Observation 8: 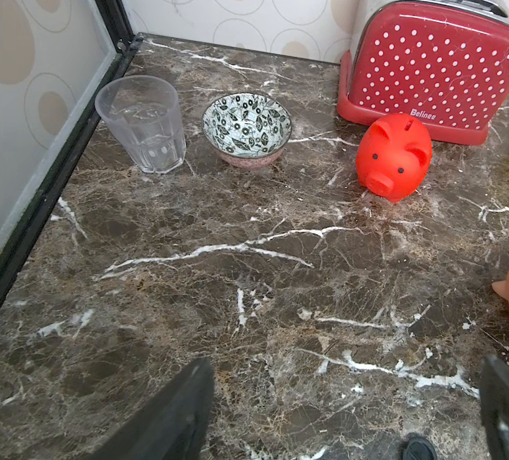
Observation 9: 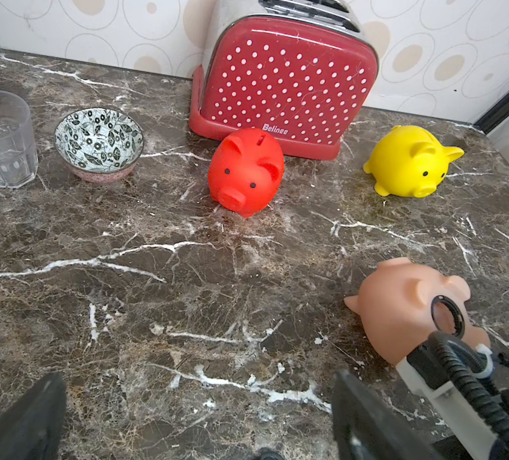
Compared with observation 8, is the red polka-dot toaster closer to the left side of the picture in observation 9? yes
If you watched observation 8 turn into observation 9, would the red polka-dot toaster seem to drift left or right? left
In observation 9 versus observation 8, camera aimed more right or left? right
